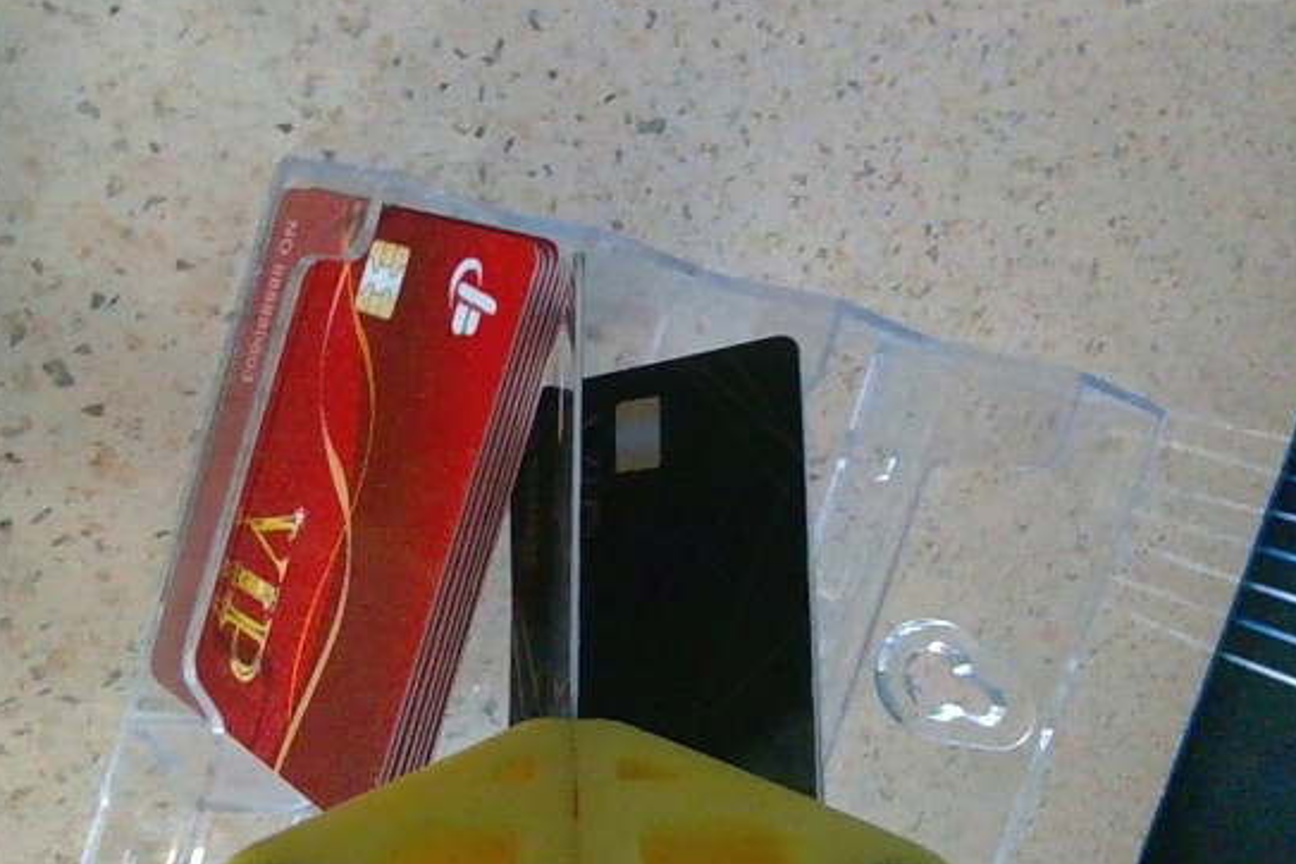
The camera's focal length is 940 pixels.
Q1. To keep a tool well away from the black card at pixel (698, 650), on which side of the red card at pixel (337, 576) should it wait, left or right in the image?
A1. left

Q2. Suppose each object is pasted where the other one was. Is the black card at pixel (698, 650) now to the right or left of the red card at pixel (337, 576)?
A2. left

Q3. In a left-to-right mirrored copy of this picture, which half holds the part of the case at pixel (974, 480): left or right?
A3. left

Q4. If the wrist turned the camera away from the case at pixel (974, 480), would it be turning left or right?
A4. left

